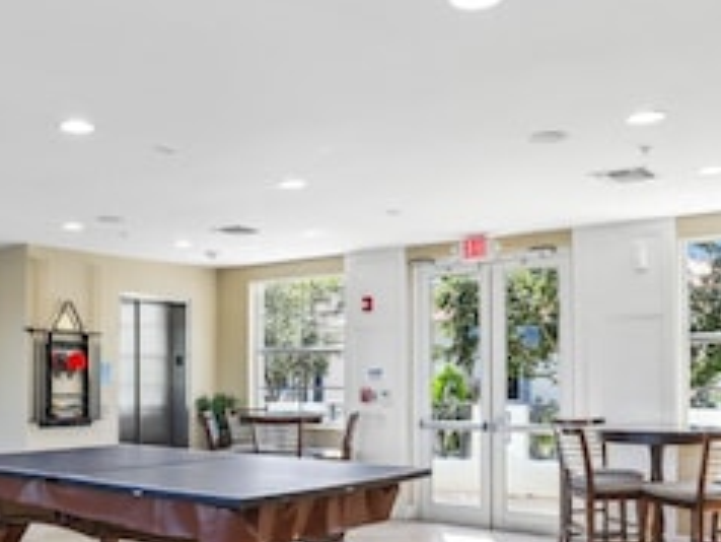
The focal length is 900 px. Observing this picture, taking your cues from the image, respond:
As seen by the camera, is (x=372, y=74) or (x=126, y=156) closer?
(x=372, y=74)

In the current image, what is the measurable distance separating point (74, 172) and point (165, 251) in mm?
3345

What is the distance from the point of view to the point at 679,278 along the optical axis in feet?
22.5

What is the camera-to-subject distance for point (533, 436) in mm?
7515

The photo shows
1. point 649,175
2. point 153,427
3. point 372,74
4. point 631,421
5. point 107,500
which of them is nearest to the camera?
point 372,74

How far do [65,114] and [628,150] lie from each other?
2.80m

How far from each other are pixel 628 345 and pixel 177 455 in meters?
3.52

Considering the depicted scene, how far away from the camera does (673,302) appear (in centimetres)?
682

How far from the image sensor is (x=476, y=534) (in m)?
7.30

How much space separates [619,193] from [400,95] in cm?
262

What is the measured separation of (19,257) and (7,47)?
16.5 ft

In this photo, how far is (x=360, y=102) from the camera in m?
3.85

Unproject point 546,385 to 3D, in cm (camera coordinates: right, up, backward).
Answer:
(152, -97, -753)

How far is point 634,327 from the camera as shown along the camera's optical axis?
6930 mm

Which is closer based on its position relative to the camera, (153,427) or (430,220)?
(430,220)

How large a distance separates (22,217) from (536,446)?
4.49 metres

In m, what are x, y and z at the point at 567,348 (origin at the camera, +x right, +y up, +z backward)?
(1.64, -0.65, -7.36)

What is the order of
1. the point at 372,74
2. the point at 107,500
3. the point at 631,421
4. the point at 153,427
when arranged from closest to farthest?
the point at 372,74 → the point at 107,500 → the point at 631,421 → the point at 153,427

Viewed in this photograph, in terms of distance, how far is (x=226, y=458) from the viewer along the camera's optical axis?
5.41 metres

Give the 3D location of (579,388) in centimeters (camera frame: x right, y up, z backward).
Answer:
(171, -95, -719)

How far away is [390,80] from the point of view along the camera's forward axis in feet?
11.7

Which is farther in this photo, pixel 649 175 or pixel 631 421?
pixel 631 421

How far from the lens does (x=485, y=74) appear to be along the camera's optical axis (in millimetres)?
3541
